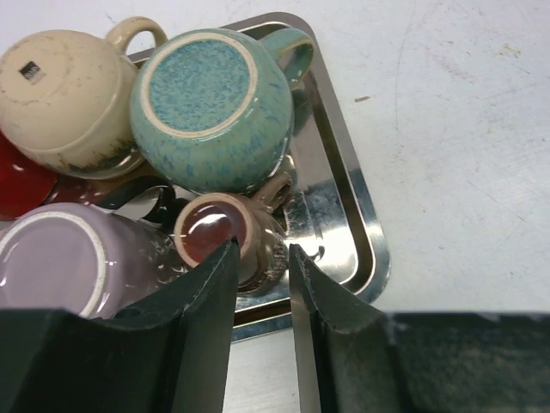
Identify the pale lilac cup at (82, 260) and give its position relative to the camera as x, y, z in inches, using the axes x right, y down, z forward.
(-3.9, 1.0, 6.9)
